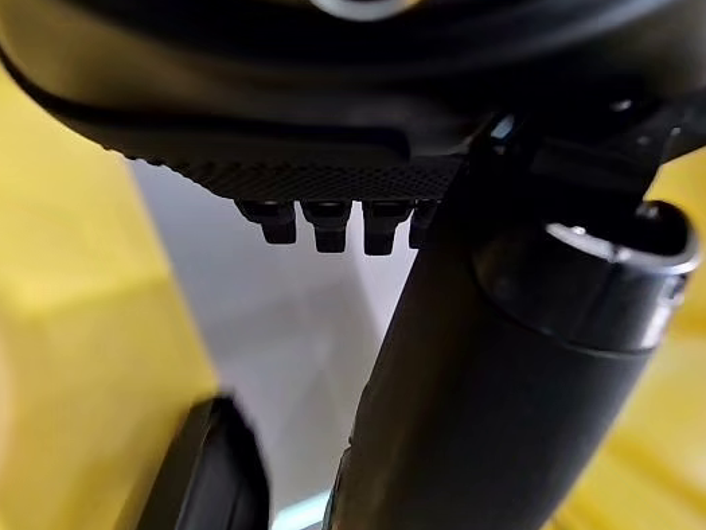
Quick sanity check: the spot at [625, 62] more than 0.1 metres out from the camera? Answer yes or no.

No.

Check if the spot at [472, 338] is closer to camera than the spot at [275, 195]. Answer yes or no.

Yes.

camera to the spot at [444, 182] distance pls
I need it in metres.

0.078 metres.

